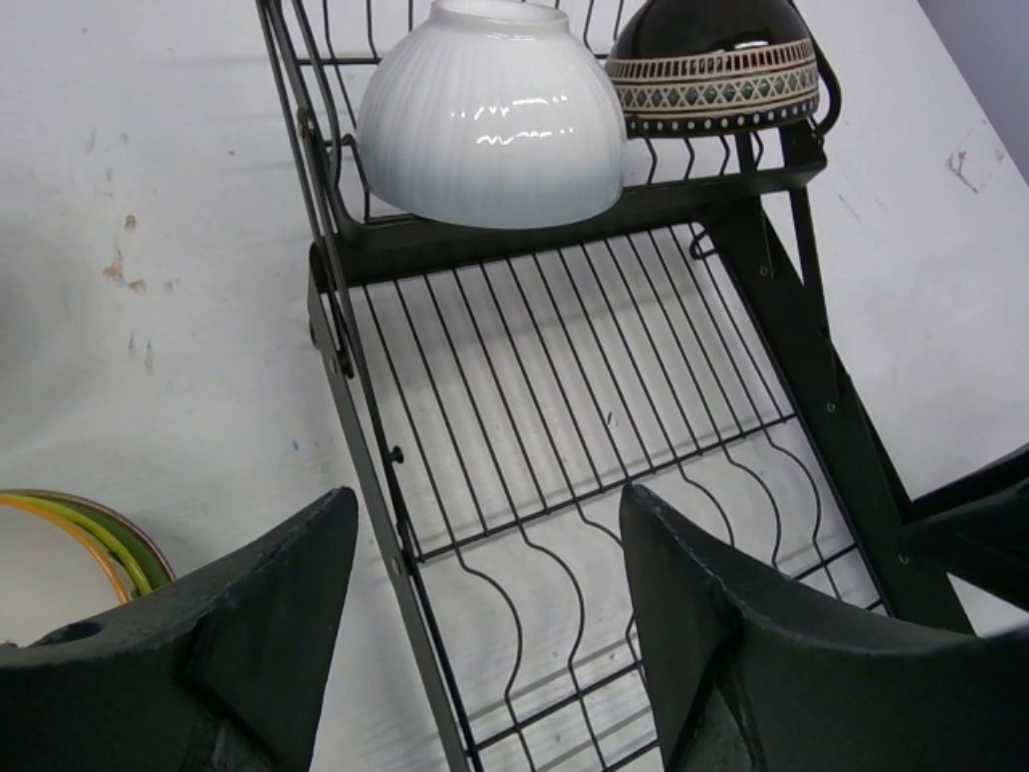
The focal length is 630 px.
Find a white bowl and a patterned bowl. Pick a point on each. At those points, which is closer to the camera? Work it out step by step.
White bowl: at (491, 113), depth ≈ 23.1 cm
Patterned bowl: at (716, 65), depth ≈ 28.6 cm
Depths: 23.1 < 28.6
Closer to the camera: white bowl
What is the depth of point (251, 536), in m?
0.303
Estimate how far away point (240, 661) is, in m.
0.084
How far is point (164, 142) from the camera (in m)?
0.353
